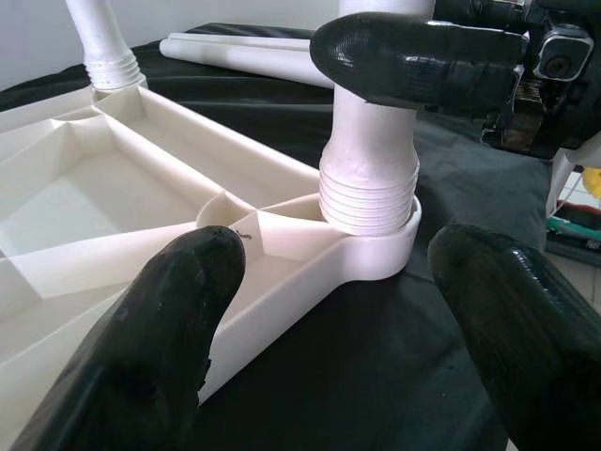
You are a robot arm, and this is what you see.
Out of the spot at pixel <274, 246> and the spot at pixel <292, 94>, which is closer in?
The spot at pixel <274, 246>

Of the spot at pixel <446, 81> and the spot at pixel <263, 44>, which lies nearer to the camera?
The spot at pixel <446, 81>

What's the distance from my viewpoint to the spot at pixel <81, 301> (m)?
0.214 meters

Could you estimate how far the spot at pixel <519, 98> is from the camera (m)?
0.120 meters

